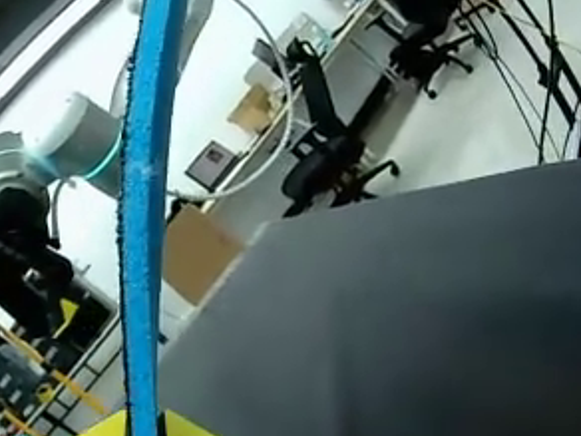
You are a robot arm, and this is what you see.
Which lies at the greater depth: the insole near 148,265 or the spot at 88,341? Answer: the spot at 88,341
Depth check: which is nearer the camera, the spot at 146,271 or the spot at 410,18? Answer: the spot at 146,271
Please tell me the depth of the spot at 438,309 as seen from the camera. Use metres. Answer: approximately 0.35 m
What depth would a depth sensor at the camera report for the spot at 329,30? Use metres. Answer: approximately 3.92 m
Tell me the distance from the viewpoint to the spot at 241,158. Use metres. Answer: approximately 3.09 m
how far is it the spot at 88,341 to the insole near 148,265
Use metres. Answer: approximately 2.79 m
